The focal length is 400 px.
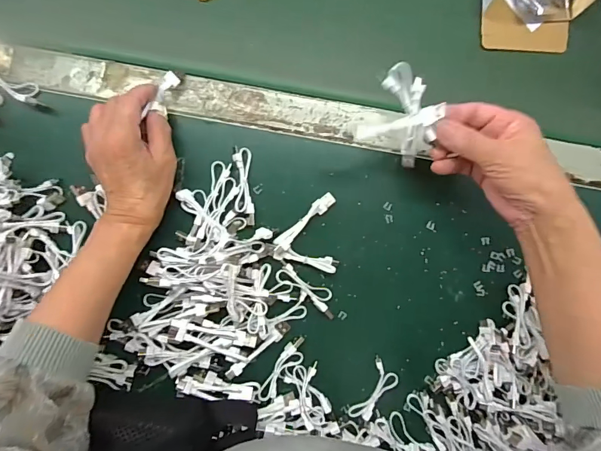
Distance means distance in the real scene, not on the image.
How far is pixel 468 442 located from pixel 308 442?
7.23 inches

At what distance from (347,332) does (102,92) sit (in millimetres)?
357

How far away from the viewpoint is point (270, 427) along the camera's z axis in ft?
1.31

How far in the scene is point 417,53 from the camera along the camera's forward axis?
46.2cm

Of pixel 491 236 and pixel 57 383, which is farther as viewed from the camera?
pixel 491 236

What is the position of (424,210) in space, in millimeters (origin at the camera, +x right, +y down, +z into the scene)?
(130, -16, 419)

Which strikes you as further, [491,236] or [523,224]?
[491,236]

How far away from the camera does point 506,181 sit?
1.023 feet

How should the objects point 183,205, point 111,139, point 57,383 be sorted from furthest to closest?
point 183,205, point 111,139, point 57,383

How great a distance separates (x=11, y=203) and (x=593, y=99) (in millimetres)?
609

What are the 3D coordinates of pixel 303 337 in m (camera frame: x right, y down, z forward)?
(0.003, 0.115, 0.413)

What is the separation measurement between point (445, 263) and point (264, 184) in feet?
0.68

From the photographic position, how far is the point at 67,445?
0.32 metres

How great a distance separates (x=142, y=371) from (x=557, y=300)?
0.39m

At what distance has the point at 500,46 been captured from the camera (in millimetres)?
424

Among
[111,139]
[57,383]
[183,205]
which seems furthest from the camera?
[183,205]

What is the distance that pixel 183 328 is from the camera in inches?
15.18

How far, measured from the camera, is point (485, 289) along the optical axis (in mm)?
424

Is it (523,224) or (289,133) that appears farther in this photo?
(289,133)

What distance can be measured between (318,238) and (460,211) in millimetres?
151

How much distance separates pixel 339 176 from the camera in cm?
41.7

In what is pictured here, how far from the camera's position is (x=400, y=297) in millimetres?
422

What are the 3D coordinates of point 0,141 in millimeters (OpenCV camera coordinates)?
(-303, -85, 404)
